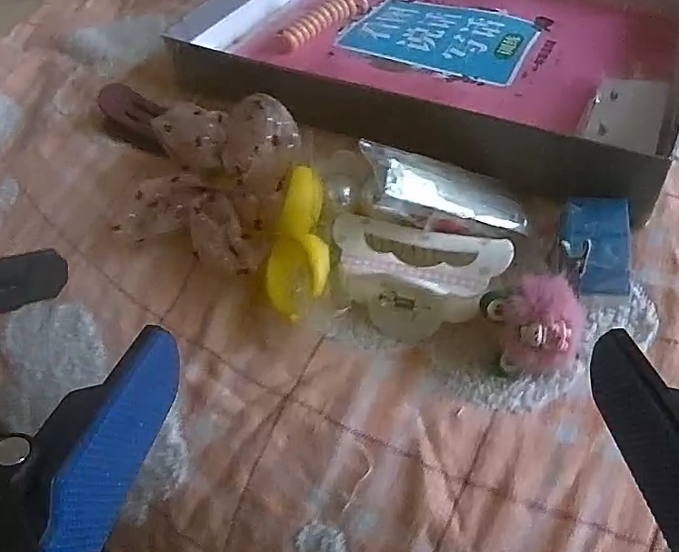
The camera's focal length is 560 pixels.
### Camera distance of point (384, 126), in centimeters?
It's roughly 27.0 cm from the lens.

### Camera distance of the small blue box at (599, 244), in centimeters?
It's roughly 21.0 cm from the lens.

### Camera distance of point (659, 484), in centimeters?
It's roughly 8.0 cm from the lens.

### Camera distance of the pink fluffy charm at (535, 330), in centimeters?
It's roughly 19.0 cm from the lens.

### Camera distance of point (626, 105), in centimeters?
It's roughly 25.5 cm from the lens.

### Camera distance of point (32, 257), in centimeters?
It's roughly 17.5 cm from the lens.

